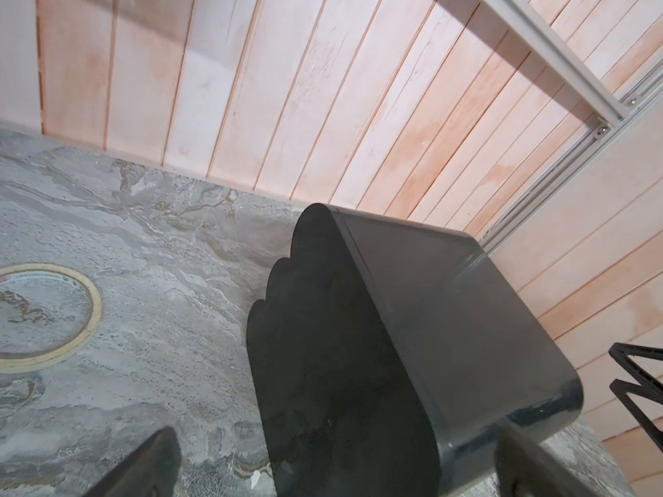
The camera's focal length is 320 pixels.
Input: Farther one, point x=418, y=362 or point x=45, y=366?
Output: Point x=45, y=366
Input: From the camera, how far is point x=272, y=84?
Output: 45.8 centimeters
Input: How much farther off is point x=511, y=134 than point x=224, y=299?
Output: 27.4 centimeters
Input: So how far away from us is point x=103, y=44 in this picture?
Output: 37.4 centimeters
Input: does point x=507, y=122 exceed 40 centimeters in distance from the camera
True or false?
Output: True
